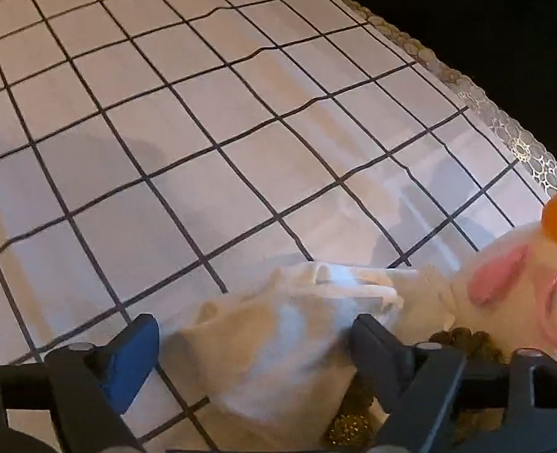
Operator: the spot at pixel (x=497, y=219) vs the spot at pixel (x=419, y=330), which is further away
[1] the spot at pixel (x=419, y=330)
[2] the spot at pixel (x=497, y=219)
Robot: [2]
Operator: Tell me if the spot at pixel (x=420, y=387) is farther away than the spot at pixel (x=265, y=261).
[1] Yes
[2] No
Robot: [2]
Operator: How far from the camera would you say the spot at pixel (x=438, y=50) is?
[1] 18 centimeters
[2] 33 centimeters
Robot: [2]
